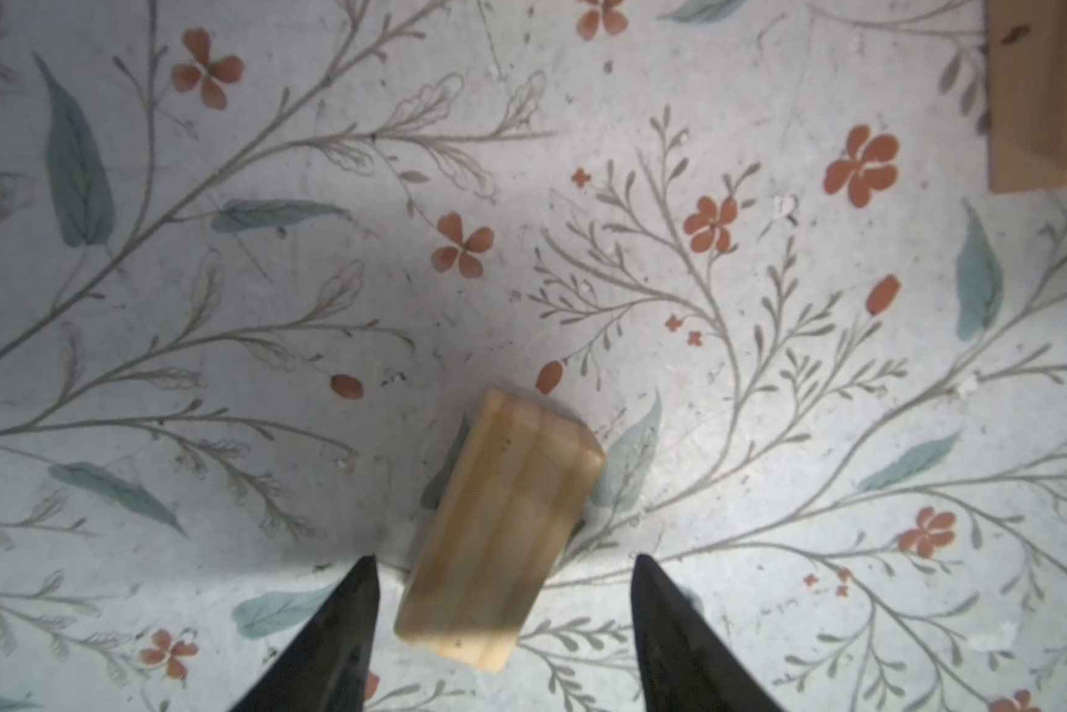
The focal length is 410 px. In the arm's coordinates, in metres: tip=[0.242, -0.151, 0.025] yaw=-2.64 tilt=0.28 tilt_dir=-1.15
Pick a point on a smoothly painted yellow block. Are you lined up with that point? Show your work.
Smoothly painted yellow block: pixel (529, 465)
Going straight down, the gripper lands at: (500, 575)
Offset right in the picture ≈ 0.006 m
Offset up in the picture ≈ 0.026 m
Picture right, in the arm's axes = (cos(yaw), sin(yaw)) = (cos(-2.64), sin(-2.64)) = (-0.877, -0.481)
Picture up, in the arm's axes = (-sin(yaw), cos(yaw)) = (0.481, -0.877)
Move = offset right * picture right + offset up * picture up = 0.006 * (-0.877, -0.481) + 0.026 * (0.481, -0.877) = (0.007, -0.026) m
Target = tip + move = (0.242, -0.151) + (0.007, -0.026) = (0.249, -0.177) m
Distance to move = sqrt(0.007^2 + (-0.026)^2) = 0.027 m
Lined up (within 0.02 m)? 0.027 >= 0.02, so no
